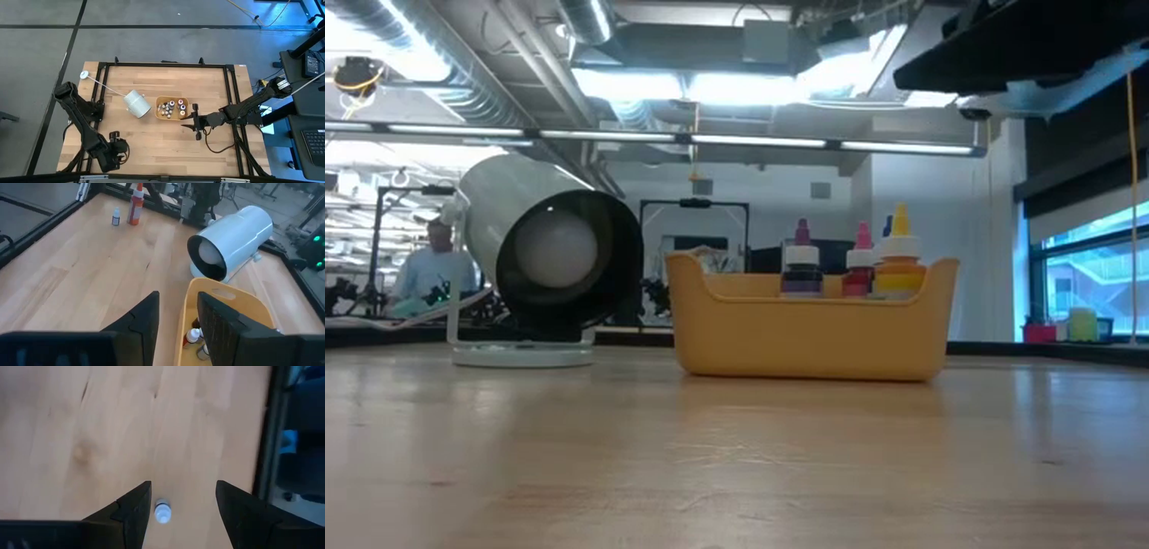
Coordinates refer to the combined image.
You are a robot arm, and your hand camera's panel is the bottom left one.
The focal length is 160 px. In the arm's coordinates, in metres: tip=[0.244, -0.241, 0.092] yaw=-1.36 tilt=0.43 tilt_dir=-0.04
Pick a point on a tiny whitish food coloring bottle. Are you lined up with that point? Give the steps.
Tiny whitish food coloring bottle: at (162, 511)
Going straight down, the gripper lands at: (162, 478)
Error right in the image: about -0.004 m
Error up in the image: about -0.035 m
Image right, in the arm's axes = (cos(yaw), sin(yaw)) = (cos(-1.36), sin(-1.36)) = (0.209, -0.978)
Image up, in the arm's axes = (-sin(yaw), cos(yaw)) = (0.978, 0.209)
Move = error right * image right + error up * image up = -0.004 * (0.209, -0.978) + (-0.035) * (0.978, 0.209) = (-0.035, -0.003) m
New position = tip + move = (0.244, -0.241) + (-0.035, -0.003) = (0.209, -0.244) m
Distance to move = sqrt((-0.035)^2 + (-0.003)^2) = 0.035 m
Lined up (within 0.02 m)? 0.035 >= 0.02, so no
